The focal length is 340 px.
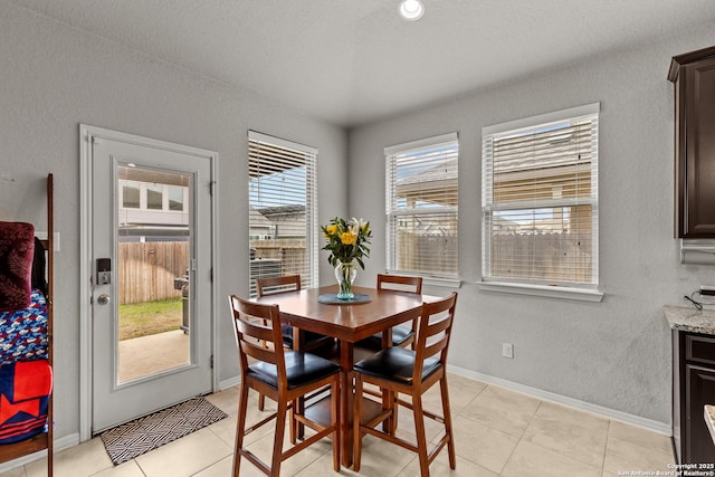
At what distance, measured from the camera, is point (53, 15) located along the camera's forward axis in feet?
6.89

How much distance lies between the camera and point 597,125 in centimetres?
260

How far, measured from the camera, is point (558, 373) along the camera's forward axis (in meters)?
2.76

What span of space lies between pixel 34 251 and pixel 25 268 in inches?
5.0

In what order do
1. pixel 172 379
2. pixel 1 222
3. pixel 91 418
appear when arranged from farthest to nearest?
1. pixel 172 379
2. pixel 91 418
3. pixel 1 222

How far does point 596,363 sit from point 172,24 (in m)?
3.81

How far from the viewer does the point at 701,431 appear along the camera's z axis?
1.78 m

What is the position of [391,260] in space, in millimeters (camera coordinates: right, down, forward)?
(387, 254, 3887)

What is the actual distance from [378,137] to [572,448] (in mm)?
3272

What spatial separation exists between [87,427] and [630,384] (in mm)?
3740

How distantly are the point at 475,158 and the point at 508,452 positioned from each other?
2.36 m

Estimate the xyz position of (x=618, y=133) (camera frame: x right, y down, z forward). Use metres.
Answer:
(1.90, -0.77, 2.50)

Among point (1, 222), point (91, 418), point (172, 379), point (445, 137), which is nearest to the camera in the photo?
point (1, 222)

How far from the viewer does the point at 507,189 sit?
3.05 meters

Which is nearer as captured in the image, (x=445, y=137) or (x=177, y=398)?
(x=177, y=398)

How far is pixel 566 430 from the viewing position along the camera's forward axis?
237 centimetres

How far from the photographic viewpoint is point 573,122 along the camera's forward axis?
2713 millimetres

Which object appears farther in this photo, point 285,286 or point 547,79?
point 285,286

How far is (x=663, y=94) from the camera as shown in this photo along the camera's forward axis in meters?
2.34

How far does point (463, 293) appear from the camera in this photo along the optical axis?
3.30 m

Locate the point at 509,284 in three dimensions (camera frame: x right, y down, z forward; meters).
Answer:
(1.33, 0.40, 3.00)

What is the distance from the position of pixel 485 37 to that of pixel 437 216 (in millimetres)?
1653
